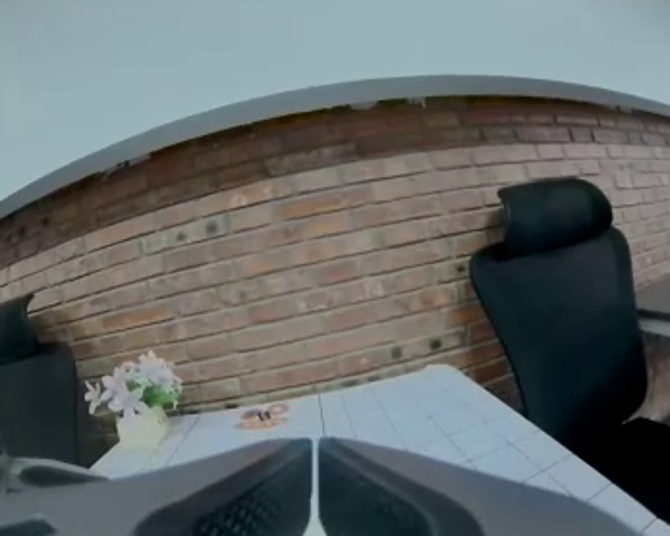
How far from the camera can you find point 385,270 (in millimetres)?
733

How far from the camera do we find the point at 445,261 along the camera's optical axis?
74.9cm

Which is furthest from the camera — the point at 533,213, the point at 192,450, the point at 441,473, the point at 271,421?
the point at 533,213

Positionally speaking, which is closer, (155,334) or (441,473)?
(441,473)

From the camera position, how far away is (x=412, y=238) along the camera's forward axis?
0.742 metres

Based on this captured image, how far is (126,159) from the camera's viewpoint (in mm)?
623

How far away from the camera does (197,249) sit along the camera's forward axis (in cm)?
69.1

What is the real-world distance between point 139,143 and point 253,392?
0.683 m

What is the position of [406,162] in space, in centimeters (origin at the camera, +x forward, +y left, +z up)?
(74.7, -18.9, 27.7)

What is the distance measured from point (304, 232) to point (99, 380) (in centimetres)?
73.2

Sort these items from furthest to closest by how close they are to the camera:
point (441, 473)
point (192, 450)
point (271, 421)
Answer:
1. point (271, 421)
2. point (192, 450)
3. point (441, 473)

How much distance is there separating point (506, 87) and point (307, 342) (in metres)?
0.879

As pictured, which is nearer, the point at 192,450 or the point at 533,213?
the point at 192,450

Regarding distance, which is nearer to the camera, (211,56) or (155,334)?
(211,56)

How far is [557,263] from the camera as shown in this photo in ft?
2.139

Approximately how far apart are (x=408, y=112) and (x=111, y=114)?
752 millimetres

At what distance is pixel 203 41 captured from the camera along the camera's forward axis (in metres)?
0.562

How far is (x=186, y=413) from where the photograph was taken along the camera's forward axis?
0.674 metres

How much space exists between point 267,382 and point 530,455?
591 mm

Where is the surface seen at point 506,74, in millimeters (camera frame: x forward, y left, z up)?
(633, -446, 504)

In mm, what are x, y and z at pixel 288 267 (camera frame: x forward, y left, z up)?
(712, 114, 3)

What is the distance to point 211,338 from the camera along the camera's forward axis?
68.8cm

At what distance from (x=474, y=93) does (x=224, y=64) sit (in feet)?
2.099
